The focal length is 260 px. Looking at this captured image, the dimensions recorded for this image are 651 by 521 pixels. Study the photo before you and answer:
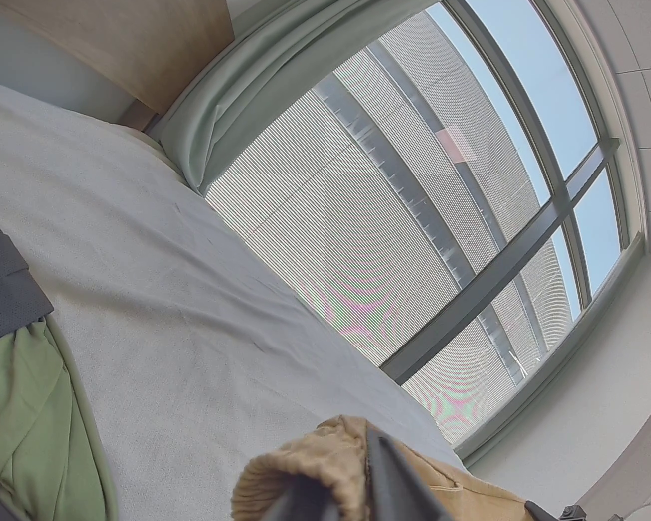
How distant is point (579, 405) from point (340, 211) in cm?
209.4

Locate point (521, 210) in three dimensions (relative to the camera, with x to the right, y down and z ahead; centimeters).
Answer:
(120.2, -34.9, 134.1)

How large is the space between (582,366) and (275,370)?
2.27 m

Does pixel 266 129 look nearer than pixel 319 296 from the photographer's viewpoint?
Yes

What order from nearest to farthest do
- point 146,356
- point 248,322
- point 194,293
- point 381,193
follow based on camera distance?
point 146,356 → point 194,293 → point 248,322 → point 381,193

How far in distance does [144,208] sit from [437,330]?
4.515 ft

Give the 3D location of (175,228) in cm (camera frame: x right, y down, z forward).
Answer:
(-30.5, -7.2, 49.5)

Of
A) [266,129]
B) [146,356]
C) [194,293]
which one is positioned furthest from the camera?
[266,129]

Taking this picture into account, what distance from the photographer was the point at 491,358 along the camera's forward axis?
4.488 feet

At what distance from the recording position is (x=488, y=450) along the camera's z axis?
1.35m

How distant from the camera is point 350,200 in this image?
1.11 meters

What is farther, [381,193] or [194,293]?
[381,193]

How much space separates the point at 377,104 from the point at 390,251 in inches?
26.30

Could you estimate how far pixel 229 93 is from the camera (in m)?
0.78

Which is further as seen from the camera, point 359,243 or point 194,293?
point 359,243

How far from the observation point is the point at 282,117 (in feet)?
3.19

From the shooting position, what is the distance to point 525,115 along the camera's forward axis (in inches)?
45.72

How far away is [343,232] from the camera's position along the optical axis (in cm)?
114.3

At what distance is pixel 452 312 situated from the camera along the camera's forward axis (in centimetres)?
131.8

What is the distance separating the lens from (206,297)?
1.307ft

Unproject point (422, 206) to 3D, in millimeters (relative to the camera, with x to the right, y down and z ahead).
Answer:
(462, -269, 1196)

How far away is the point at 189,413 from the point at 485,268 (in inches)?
62.63

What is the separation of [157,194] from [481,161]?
4.674 feet
